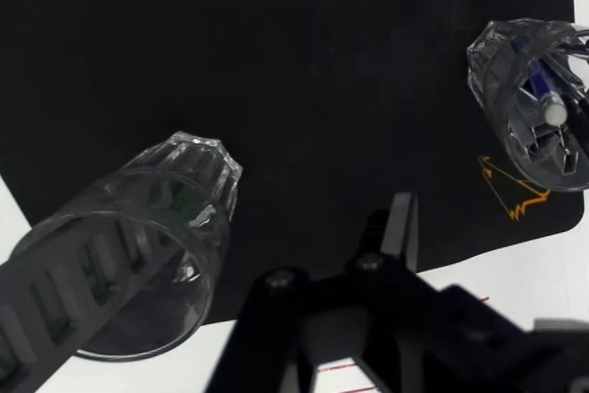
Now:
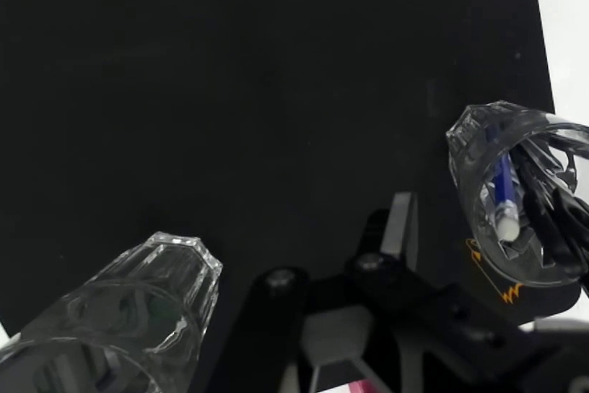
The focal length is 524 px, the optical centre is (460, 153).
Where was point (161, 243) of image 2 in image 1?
[183, 141]
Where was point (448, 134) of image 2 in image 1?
[469, 50]
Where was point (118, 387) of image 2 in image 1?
[149, 271]
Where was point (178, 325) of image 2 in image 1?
[207, 208]
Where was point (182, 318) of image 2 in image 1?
[211, 205]
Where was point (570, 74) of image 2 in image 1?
out of view
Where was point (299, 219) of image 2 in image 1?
[319, 127]
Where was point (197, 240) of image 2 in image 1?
[217, 142]
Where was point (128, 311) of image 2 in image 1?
[163, 195]
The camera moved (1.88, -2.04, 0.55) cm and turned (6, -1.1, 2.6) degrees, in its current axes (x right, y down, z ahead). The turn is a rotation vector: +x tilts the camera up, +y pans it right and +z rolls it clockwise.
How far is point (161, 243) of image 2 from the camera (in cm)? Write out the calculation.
Match in image 1: (183, 141)
Lens distortion: small
With the camera's turn undone = (183, 141) rotated by (-6, 1.1, -2.6) degrees = (196, 208)
Disparity in x = 196 - 161 = 35 px
Pixels from centre = 196 - 460 = -264 px
Depth = (focal length × move right - pixels from centre × move ahead) / disparity = (524 × 1.88 - (-264) × 0.55) / 35 = (985.12 - (-145.2)) / 35 = 1130.32 / 35 = 32.3 cm
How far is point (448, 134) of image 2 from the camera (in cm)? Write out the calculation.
Match in image 1: (469, 50)
Lens distortion: small
With the camera's turn undone = (469, 50) rotated by (-6, 1.1, -2.6) degrees = (475, 105)
Disparity in y = 105 - 134 = -29 px
Pixels from centre = 105 - 153 = -48 px
Depth = (focal length × move down - pixels from centre × move ahead) / disparity = (524 × (-2.04) - (-48) × 0.55) / (-29) = (-1068.96 - (-26.4)) / (-29) = -1042.56 / (-29) = 36.0 cm
